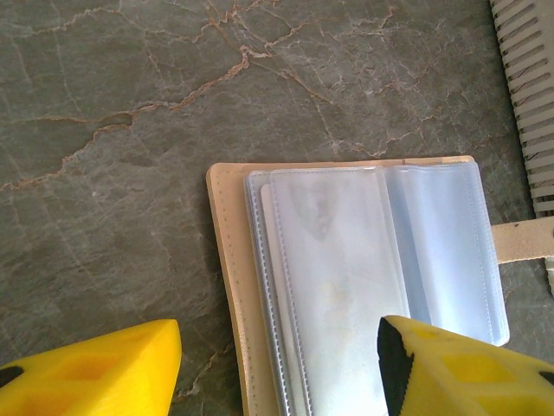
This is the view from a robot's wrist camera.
(1) From the fingertips, how far forward (along the gripper axis) is the card holder at x=346, y=260? No need to be exact.
Solution: 4cm.
(2) Align with the card holder at x=346, y=260: left or right?
Solution: Confirmed: right.
